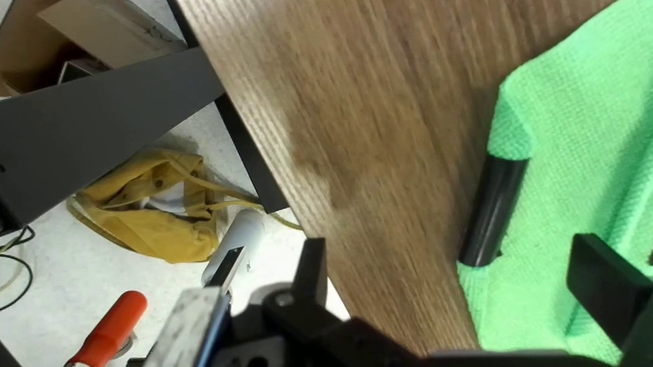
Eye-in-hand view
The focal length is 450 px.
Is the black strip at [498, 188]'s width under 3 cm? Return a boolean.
true
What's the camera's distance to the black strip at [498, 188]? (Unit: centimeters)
about 17.5 cm
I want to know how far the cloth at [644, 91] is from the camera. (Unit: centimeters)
about 17.0 cm
